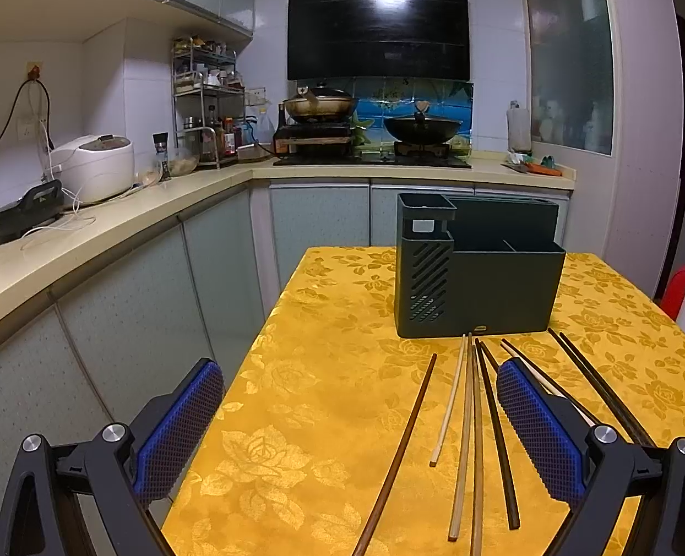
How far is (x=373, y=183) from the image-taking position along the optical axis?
1129 millimetres

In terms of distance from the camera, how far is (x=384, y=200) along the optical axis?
3.759 feet

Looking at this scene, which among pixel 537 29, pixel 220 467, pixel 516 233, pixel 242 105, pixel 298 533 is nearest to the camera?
pixel 298 533

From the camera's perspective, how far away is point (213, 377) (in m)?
0.103

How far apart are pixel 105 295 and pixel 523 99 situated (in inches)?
71.82

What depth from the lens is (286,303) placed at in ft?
1.634

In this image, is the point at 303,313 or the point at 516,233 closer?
the point at 516,233

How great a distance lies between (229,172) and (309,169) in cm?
29.0

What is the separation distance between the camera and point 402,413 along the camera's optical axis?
0.976 feet

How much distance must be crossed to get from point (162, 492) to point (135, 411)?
0.721 m

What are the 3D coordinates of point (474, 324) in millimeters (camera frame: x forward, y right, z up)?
(395, 162, -58)

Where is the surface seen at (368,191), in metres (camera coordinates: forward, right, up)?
(1.139, 0.087, 0.295)

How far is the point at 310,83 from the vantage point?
58.36 inches

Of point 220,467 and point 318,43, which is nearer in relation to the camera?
point 220,467

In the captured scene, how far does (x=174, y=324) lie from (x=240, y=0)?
1512mm

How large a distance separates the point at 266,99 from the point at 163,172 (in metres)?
0.755

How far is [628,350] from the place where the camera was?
0.327 m

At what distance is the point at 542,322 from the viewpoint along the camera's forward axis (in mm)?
390

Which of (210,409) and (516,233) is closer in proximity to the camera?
(210,409)

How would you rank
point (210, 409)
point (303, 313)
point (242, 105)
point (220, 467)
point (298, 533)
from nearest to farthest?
1. point (210, 409)
2. point (298, 533)
3. point (220, 467)
4. point (303, 313)
5. point (242, 105)

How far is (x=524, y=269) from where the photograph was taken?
1.174ft

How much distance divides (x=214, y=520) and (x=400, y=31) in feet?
5.482

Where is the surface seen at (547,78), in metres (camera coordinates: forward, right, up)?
(1.107, 0.894, 0.877)
